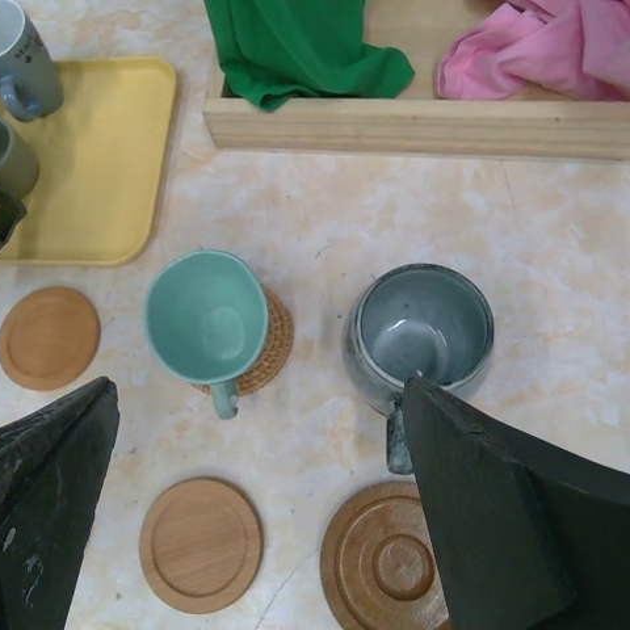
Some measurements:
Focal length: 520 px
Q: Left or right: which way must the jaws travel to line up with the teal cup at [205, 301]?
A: Left
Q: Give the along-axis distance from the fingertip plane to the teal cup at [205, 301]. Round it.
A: 0.19 m
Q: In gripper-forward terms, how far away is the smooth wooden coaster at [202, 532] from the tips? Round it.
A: 0.04 m
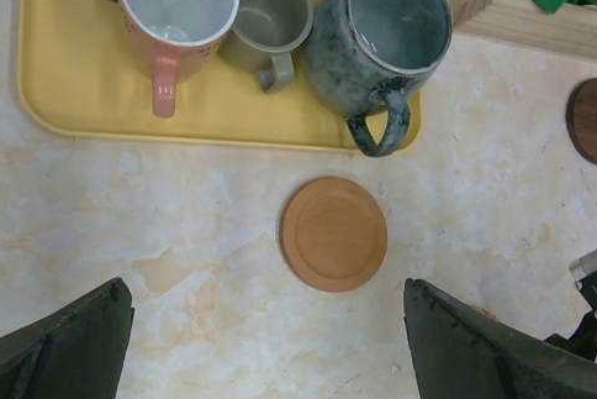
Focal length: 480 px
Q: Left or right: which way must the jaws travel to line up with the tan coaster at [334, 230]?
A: Right
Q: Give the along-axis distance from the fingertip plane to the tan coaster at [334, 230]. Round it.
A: 0.16 m
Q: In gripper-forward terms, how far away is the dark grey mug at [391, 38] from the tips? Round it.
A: 0.27 m
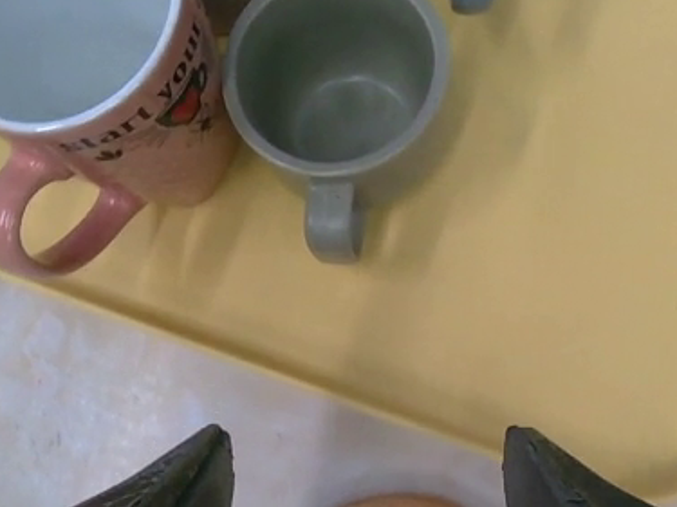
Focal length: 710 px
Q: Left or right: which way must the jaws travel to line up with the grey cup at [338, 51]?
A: Left
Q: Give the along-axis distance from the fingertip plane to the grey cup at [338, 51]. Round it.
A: 0.15 m
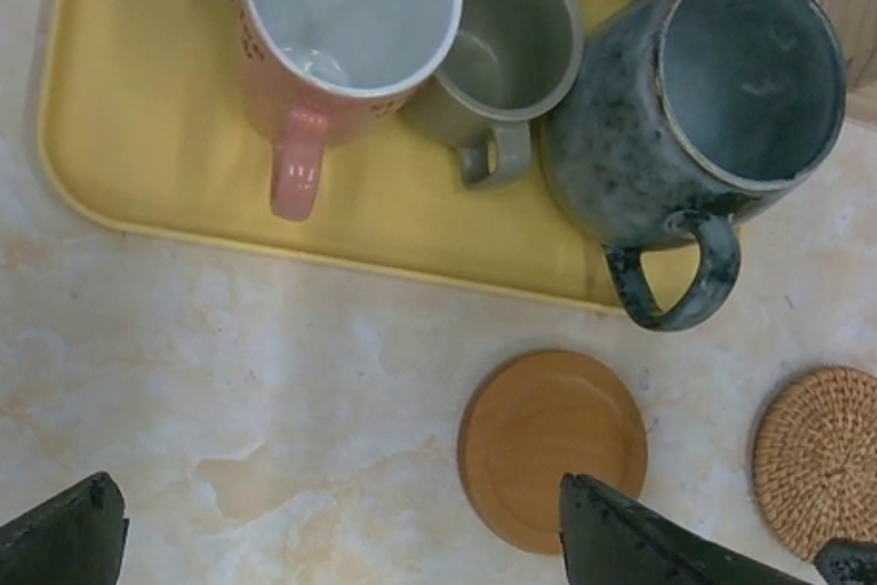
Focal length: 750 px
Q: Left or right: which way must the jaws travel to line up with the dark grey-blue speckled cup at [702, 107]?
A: Right
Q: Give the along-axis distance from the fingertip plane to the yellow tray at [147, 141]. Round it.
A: 0.18 m
